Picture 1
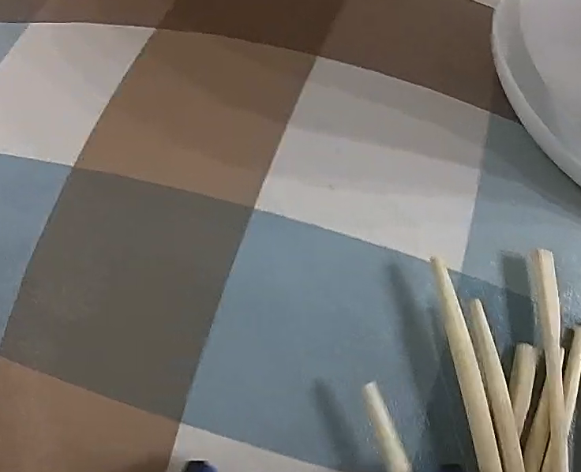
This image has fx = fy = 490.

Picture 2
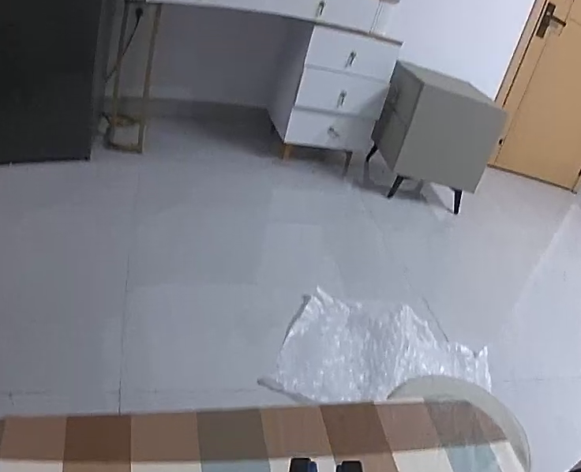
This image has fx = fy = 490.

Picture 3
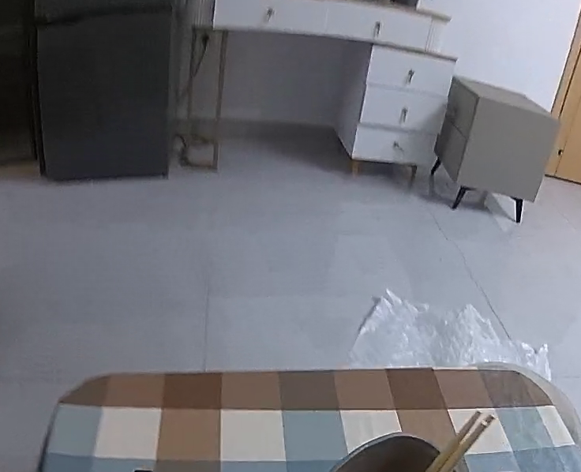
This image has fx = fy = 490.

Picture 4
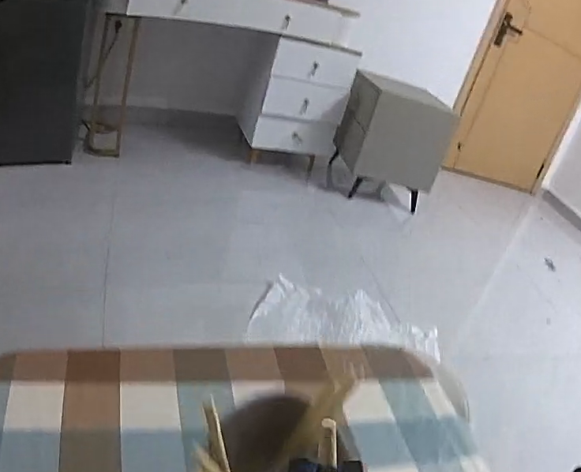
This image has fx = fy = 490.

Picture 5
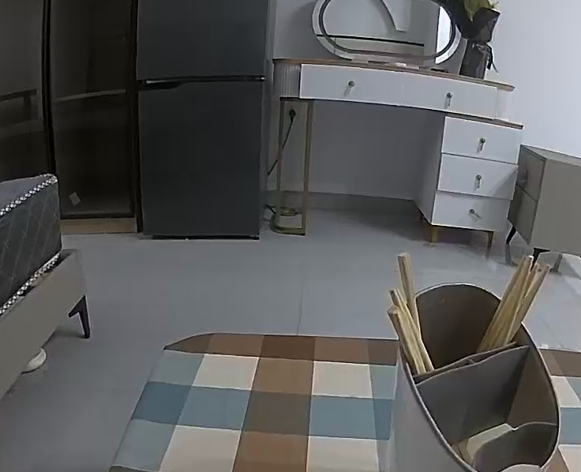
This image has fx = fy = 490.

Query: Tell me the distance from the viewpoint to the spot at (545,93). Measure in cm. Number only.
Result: 217.5
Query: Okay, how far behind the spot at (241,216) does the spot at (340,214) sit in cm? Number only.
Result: 40.5
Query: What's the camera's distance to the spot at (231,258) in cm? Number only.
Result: 178.9
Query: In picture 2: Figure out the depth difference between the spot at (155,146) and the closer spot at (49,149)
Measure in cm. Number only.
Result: 26.0
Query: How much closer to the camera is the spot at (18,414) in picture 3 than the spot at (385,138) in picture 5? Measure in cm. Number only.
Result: 152.5
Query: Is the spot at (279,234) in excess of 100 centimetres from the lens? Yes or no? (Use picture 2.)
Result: Yes.
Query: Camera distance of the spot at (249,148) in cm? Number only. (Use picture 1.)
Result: 15.0
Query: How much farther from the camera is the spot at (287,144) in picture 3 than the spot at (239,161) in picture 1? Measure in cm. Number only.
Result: 208.4
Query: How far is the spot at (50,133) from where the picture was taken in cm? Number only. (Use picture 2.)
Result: 152.0
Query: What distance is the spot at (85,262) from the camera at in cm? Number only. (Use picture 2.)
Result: 115.1
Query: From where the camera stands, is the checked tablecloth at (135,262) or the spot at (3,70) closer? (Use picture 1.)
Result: checked tablecloth at (135,262)
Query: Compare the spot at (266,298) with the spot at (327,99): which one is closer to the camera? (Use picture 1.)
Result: spot at (266,298)
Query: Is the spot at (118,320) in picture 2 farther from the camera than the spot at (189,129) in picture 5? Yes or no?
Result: No.
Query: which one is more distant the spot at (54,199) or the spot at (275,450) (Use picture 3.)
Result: spot at (54,199)
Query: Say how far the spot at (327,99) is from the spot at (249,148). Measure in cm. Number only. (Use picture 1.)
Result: 3.2
